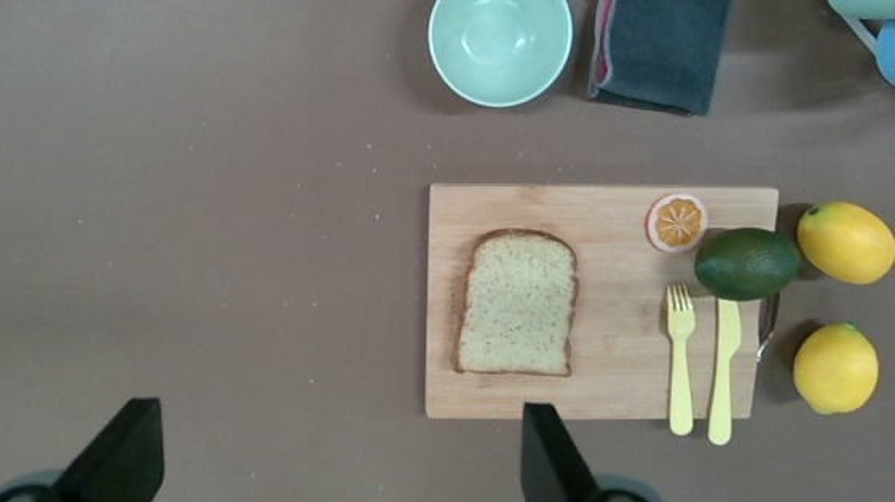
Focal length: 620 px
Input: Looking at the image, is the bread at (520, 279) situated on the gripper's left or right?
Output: Right.
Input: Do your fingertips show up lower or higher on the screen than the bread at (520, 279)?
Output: Lower.
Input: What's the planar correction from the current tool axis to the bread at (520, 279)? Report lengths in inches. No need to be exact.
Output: 5 in to the right, 3 in down.
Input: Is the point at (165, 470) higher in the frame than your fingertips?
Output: No.
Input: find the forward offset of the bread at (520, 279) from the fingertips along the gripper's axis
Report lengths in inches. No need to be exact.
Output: Approx. 16 in.
